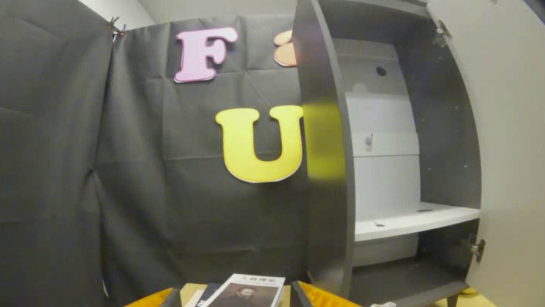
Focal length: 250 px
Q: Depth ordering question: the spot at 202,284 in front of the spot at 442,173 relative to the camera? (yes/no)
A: No
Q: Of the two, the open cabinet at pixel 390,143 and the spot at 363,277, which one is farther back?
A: The open cabinet at pixel 390,143
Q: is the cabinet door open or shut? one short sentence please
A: the cabinet door is open.
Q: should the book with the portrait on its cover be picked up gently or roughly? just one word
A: gently
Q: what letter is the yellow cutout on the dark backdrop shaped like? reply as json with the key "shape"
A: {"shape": "letter u"}
